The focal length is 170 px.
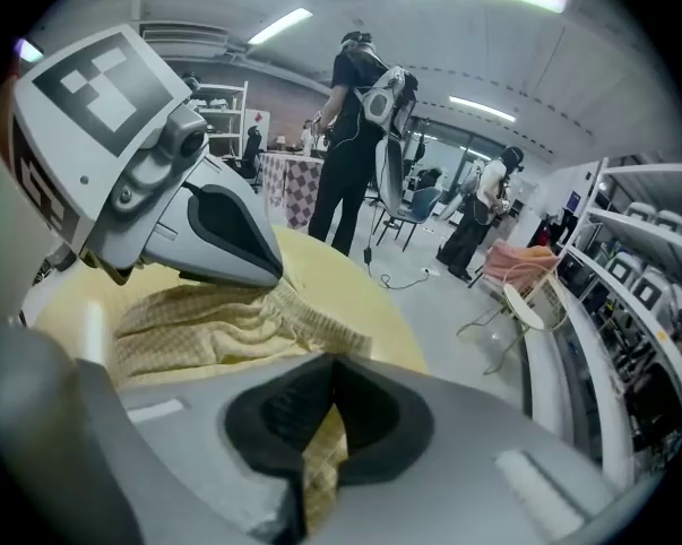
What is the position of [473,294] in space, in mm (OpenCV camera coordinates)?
(1587, 270, 1750)

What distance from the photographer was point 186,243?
78 millimetres

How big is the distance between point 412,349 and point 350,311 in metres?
0.098

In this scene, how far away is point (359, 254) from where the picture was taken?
182.9 cm

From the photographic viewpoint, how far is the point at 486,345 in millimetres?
1184

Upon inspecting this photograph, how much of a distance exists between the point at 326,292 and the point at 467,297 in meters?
2.062

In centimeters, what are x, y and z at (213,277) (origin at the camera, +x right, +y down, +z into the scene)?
(-8.4, 0.4, 9.5)

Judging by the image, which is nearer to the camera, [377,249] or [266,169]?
[266,169]

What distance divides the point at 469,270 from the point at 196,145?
9.687ft

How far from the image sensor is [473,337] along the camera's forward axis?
1.240 metres

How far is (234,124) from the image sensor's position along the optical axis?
2.198 m

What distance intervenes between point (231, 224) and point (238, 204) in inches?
0.72

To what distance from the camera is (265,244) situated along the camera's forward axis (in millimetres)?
135

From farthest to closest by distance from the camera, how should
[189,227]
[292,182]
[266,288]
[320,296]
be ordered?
1. [292,182]
2. [320,296]
3. [266,288]
4. [189,227]

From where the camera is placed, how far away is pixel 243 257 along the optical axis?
111 mm

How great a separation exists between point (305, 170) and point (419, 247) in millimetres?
1948

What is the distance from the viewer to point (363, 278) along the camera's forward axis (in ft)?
0.981

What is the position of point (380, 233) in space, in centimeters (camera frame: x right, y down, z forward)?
(58.3, -57.2, 242.9)

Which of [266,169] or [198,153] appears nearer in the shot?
[198,153]

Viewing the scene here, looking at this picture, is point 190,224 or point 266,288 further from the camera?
point 266,288

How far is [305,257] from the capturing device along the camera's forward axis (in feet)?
0.986

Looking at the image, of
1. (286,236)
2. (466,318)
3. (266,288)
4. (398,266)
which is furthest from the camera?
(398,266)

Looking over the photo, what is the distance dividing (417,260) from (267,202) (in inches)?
73.96
